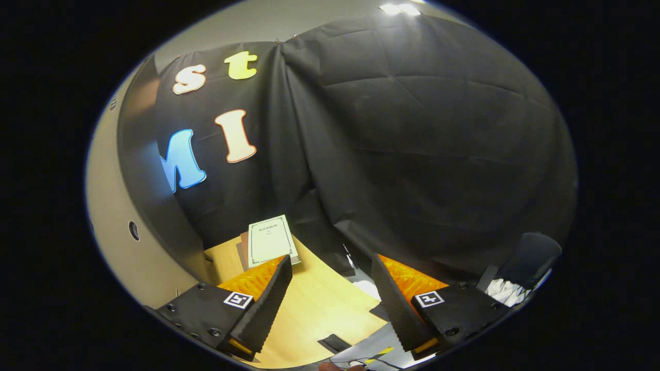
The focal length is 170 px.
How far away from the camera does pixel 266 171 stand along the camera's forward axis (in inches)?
33.28

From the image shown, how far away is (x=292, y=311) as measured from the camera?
0.322m

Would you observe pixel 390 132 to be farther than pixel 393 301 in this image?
Yes

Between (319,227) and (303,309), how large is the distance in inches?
24.76

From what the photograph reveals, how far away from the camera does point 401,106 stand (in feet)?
1.710

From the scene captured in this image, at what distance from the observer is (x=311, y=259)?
0.501 m

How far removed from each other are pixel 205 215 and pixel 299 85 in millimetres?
910

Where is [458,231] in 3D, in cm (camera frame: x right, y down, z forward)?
(53.6, 20.0, 51.4)

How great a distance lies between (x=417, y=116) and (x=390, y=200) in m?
0.409

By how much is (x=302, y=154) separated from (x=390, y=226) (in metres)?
0.606

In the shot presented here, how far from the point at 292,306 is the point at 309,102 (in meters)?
0.964

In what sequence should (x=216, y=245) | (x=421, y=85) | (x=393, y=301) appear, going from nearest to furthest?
(x=393, y=301) → (x=421, y=85) → (x=216, y=245)

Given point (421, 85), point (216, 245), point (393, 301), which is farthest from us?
point (216, 245)

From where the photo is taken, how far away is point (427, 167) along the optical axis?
1.775ft

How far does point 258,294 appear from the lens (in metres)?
0.076

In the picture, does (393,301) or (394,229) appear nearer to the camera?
(393,301)

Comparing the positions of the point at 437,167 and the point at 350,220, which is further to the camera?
the point at 350,220

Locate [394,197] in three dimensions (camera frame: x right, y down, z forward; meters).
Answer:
(0.269, 0.036, 0.658)

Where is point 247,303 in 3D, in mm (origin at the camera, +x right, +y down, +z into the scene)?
(-45, 70, 59)

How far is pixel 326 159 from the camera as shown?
0.778 m

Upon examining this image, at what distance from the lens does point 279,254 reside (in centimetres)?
43.0

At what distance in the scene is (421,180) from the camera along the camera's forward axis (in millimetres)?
570

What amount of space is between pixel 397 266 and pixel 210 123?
0.897m
